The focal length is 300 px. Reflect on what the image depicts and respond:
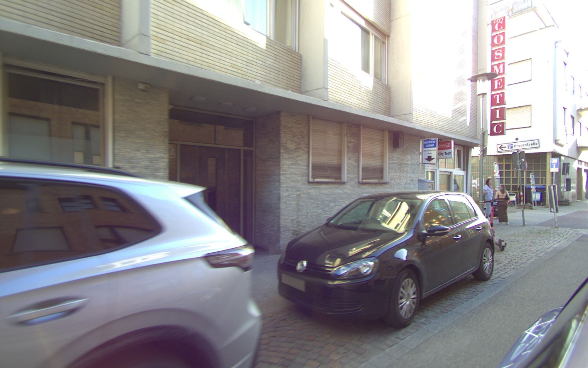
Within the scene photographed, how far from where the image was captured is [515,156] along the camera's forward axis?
22.6m

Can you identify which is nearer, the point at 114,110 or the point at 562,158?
the point at 114,110

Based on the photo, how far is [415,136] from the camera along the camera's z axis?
32.4 ft

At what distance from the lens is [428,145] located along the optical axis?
368 inches

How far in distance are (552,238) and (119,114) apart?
10934mm

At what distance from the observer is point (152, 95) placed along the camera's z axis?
5.01 metres

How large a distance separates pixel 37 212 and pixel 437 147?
1164 cm

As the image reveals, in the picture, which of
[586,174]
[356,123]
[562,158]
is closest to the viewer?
[356,123]

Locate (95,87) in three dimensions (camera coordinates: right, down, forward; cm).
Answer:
(-312, -143, 487)

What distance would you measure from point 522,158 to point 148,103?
2624 centimetres

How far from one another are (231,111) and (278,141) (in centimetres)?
126

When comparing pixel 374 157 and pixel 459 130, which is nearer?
pixel 374 157

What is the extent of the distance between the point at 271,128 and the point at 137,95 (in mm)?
2904

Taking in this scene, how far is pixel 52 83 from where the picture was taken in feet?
14.7

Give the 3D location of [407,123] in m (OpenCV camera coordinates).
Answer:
(3.32, -1.56, 8.61)

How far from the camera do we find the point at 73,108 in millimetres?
4634

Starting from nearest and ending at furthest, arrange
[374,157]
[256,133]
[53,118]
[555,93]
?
[53,118] → [256,133] → [374,157] → [555,93]

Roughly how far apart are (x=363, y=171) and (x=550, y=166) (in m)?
19.1

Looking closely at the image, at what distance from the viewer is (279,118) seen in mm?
6776

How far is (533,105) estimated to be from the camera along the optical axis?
2080cm

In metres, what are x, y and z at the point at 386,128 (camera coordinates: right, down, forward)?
(2.89, -1.49, 9.13)

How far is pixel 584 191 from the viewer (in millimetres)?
27994

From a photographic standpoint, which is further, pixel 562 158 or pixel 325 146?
pixel 562 158
